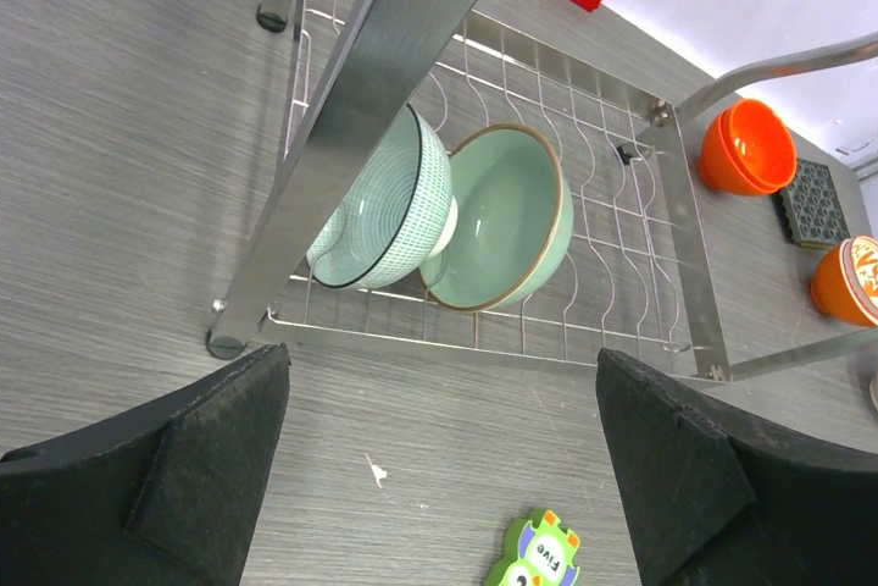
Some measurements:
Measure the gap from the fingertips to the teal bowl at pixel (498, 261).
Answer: 7.2 inches
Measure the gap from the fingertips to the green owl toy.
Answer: 10.5 inches
